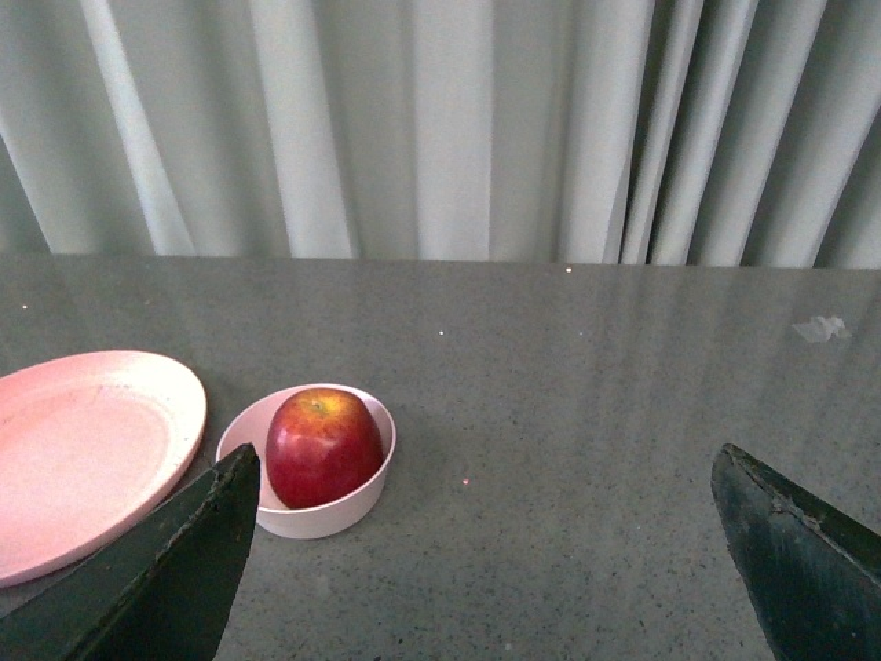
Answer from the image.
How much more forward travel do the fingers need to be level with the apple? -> 19.3 cm
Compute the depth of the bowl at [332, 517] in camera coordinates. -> 35.0 cm
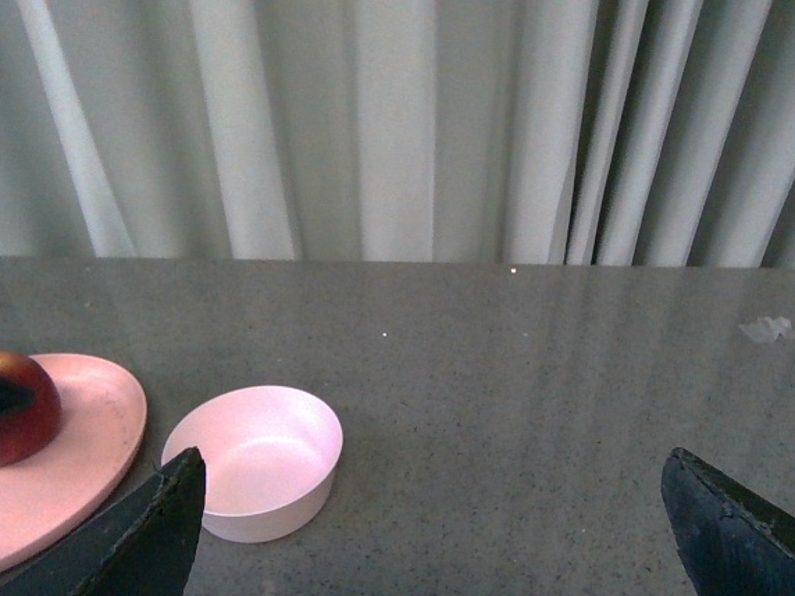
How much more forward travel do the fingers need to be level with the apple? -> 23.8 cm
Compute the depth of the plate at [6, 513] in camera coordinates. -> 38.1 cm
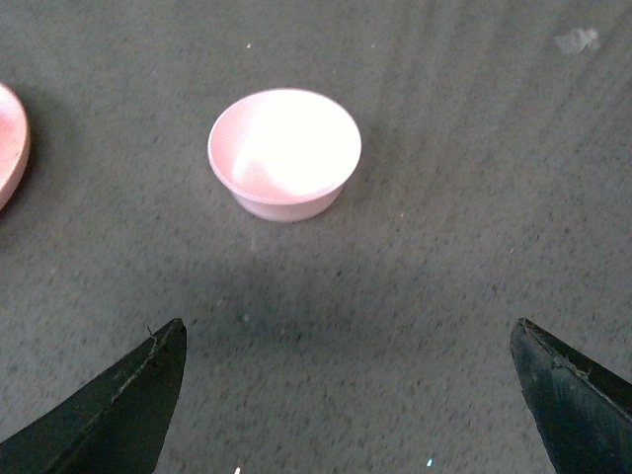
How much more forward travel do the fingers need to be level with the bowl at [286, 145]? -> 28.0 cm
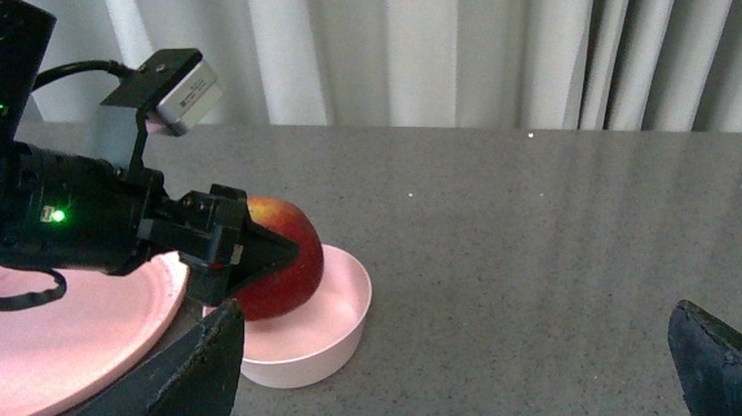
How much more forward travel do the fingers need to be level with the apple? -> 19.5 cm
